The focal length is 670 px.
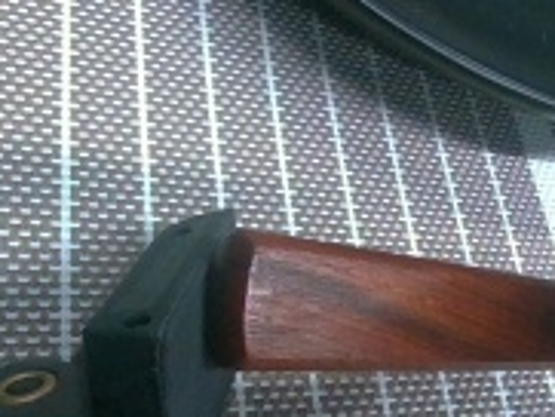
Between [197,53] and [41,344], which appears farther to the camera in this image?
[197,53]

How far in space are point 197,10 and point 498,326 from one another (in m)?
0.088

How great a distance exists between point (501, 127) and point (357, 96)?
39mm

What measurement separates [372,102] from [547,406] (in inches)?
2.85

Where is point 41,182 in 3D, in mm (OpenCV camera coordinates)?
(-37, -4, 110)

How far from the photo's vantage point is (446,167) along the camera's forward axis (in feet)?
0.469

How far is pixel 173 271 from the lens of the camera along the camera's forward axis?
78mm

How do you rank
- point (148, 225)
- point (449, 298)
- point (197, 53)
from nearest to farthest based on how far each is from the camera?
point (449, 298) < point (148, 225) < point (197, 53)

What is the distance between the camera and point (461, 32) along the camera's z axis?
0.138 metres

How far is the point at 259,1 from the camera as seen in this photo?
0.146m

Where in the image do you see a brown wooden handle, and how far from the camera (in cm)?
(394, 302), 8.7 cm

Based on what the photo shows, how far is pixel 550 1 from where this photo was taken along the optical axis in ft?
0.570

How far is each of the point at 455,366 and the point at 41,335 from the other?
2.34 inches

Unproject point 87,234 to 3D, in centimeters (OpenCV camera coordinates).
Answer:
(-2.9, 0.4, 10.8)

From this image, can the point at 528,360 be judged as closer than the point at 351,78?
Yes

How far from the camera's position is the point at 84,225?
0.358ft

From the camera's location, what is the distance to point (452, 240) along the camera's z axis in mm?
134

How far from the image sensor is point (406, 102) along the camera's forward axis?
14.8cm
